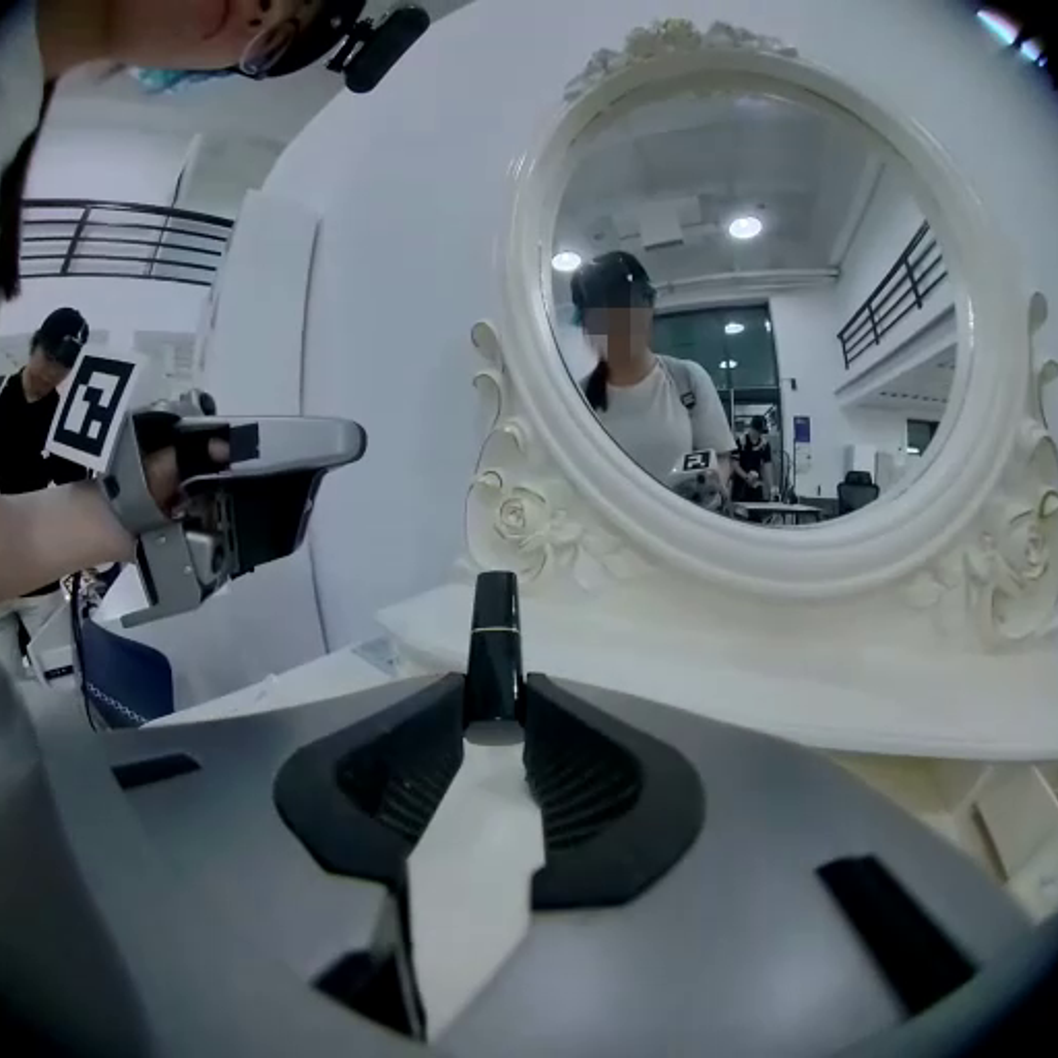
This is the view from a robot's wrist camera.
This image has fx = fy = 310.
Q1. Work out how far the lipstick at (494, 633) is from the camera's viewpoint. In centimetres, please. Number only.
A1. 11.5

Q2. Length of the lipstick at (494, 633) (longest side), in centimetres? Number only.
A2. 6.7

